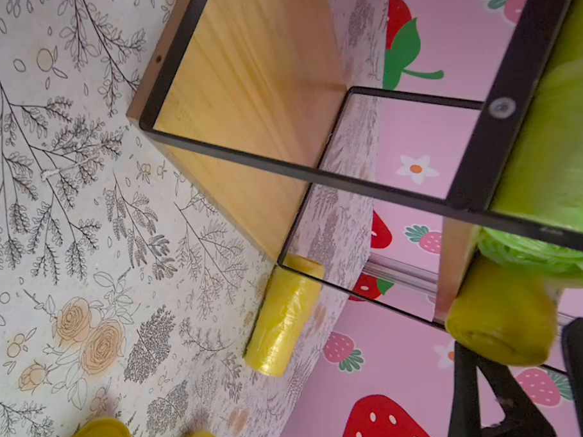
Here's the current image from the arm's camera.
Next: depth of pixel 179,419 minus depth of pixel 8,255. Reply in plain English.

The depth offset of pixel 179,419 relative to pixel 8,255 is 21.3 centimeters.

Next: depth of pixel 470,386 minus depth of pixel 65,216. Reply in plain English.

The depth offset of pixel 470,386 relative to pixel 65,216 is 9.7 centimeters.

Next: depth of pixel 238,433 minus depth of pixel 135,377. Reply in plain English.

The depth offset of pixel 238,433 relative to pixel 135,377 is 25.3 centimeters.

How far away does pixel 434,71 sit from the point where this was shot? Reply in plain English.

Seen from the camera, pixel 434,71 lies at a depth of 66.3 centimeters.

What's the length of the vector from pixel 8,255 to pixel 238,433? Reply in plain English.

The 3D distance between pixel 8,255 and pixel 238,433 comes to 46.0 centimeters.

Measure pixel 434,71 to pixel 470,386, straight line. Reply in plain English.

Pixel 434,71 and pixel 470,386 sit about 45.7 centimeters from each other.

